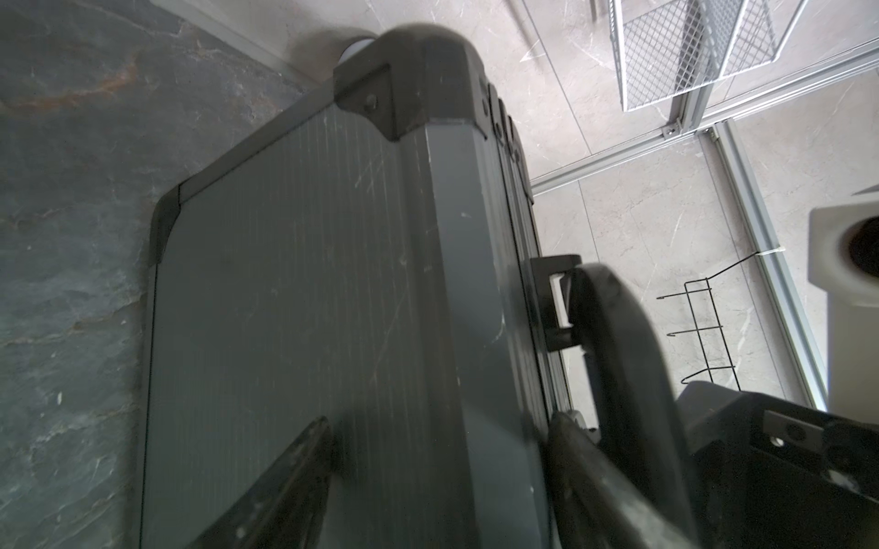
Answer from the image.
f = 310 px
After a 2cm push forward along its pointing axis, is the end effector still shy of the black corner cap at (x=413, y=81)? yes
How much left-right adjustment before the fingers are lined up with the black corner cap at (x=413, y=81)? 0.7cm to the left
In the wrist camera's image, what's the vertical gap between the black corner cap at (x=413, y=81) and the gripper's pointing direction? 9.3cm up
